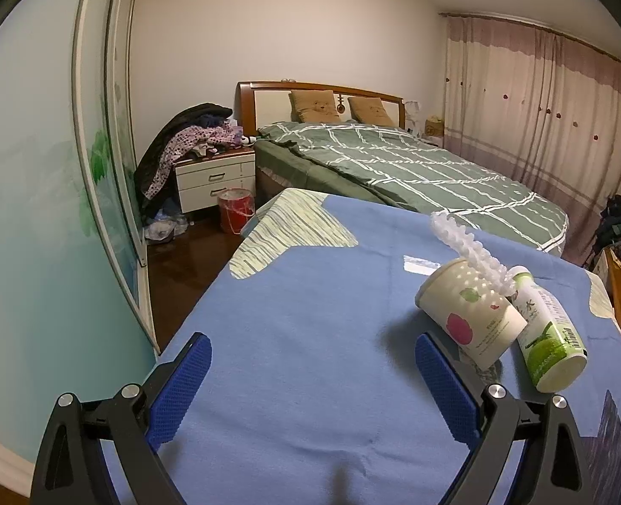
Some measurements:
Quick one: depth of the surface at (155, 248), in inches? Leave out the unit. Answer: 62.3
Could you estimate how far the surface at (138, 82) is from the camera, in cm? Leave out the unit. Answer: 131.8
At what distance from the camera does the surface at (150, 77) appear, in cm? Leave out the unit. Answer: 134.6
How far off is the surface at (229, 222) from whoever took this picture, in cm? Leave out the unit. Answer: 169.2
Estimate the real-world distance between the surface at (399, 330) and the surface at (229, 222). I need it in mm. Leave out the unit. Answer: 1634
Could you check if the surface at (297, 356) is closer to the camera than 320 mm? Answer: Yes
